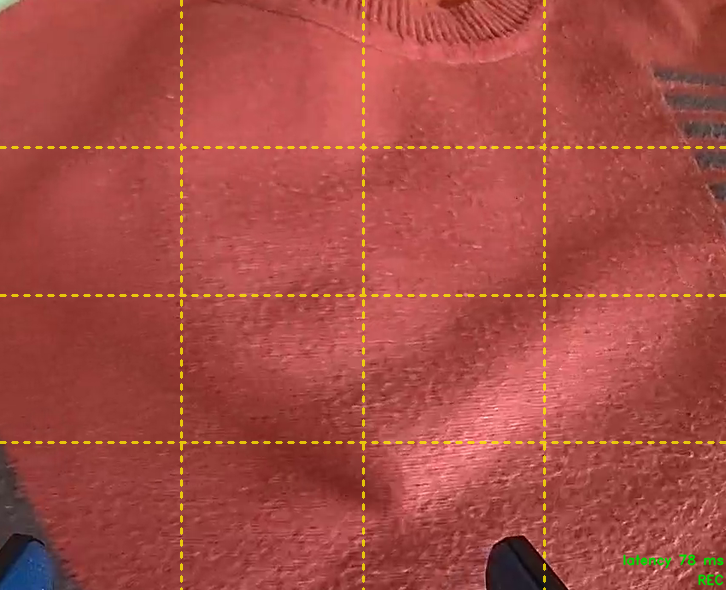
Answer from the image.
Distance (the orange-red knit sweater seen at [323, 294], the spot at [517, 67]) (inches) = 4.5
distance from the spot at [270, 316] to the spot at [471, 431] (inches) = 2.3
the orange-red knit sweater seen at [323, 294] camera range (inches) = 5.3
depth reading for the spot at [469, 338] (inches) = 5.3
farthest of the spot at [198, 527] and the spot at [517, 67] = spot at [517, 67]
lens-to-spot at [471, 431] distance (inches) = 5.0
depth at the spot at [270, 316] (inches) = 5.2
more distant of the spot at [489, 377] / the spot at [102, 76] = spot at [102, 76]
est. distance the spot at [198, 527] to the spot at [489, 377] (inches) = 3.2
